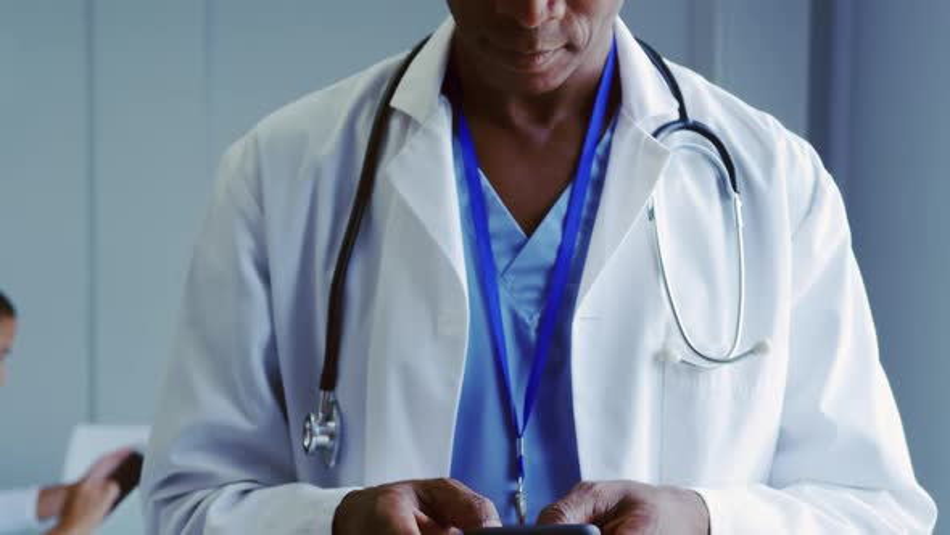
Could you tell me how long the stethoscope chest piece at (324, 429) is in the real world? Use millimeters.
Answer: Maybe 58 millimeters.
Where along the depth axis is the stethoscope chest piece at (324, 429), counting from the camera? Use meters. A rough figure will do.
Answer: I'd say 1.78 meters.
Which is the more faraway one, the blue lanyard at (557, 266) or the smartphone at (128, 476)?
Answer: The smartphone is farther.
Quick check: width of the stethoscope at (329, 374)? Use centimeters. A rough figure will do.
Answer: Close to 35 centimeters.
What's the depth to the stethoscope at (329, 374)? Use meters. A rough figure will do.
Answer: Roughly 1.80 meters.
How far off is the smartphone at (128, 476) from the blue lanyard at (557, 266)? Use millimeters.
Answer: Around 1204 millimeters.
